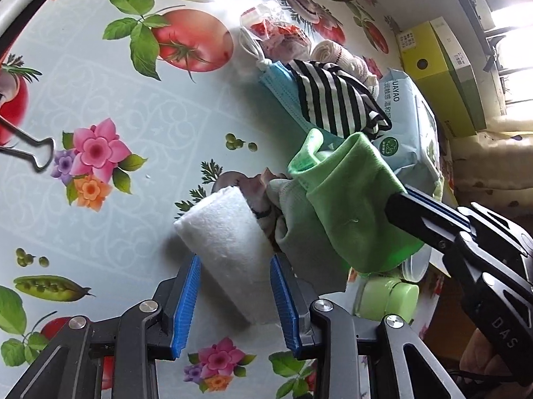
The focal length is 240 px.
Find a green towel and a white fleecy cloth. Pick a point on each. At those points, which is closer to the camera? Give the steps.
Green towel: pixel (349, 183), depth ≈ 11.1 cm
White fleecy cloth: pixel (220, 228), depth ≈ 14.6 cm
Compare the depths: 11.1 < 14.6
Answer: green towel
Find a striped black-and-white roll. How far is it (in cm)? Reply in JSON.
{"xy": [336, 103], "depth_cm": 16.6}
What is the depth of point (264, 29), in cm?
16.2
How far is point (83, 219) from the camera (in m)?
0.129
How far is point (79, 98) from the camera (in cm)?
12.7
